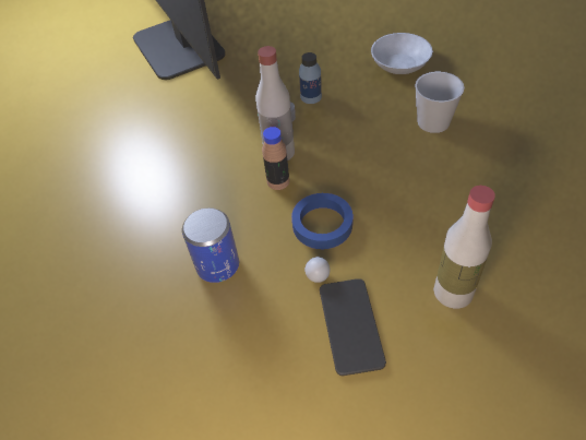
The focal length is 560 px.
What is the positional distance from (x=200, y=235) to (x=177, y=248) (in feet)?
0.47

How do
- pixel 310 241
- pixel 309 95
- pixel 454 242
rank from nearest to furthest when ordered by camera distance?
1. pixel 454 242
2. pixel 310 241
3. pixel 309 95

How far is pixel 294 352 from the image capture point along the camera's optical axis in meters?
0.83

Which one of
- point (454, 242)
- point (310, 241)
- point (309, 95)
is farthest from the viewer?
point (309, 95)

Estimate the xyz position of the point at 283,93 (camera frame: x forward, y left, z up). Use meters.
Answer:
(0.959, 0.017, 0.219)

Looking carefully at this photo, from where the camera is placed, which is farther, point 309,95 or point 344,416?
point 309,95

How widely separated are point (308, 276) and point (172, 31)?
2.626 ft

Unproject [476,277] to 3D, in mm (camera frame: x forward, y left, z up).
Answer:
(792, -259, -82)

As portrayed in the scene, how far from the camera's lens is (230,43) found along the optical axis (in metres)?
1.33

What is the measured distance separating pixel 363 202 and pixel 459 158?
20.9 cm

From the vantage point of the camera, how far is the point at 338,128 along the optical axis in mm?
1119

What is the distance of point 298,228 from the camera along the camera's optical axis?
93.8cm

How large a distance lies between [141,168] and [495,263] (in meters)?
0.67

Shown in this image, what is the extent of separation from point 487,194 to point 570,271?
0.29 meters

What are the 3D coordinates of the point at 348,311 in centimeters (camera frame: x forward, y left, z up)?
(85.3, -8.5, -14.0)

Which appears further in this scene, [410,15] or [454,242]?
[410,15]

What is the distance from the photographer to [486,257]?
2.492ft

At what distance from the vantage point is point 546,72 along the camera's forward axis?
118.0 cm

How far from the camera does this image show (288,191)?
40.29 inches

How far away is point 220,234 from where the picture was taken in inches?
32.83

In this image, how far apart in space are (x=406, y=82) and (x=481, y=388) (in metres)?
0.67

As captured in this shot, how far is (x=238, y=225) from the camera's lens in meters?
0.98
